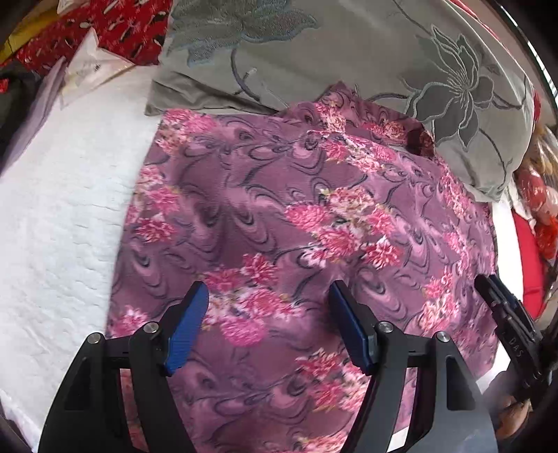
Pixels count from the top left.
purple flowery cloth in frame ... YES
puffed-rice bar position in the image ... no puffed-rice bar visible
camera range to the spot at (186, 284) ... 0.114 m
